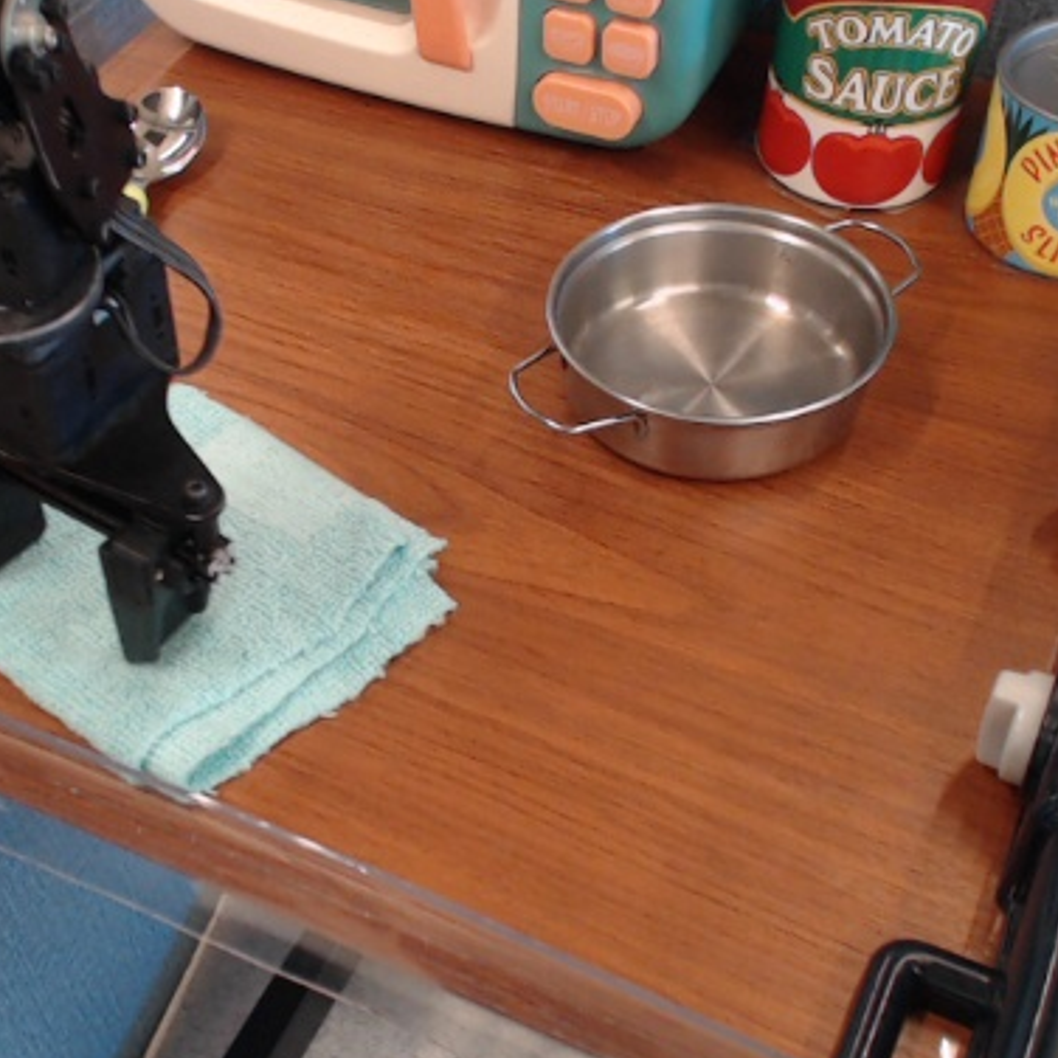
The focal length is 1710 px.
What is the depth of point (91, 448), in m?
0.400
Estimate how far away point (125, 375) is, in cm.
40.4
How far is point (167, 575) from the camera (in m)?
0.410
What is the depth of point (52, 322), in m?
0.363
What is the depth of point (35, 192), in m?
0.347
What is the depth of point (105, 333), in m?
0.390
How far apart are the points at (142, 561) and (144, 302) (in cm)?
6.0
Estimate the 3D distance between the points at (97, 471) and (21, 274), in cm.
5.7
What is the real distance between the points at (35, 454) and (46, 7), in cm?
11.1
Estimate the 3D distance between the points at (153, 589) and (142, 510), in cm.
1.9
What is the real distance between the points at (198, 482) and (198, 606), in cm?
6.3
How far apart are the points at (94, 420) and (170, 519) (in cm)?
2.9
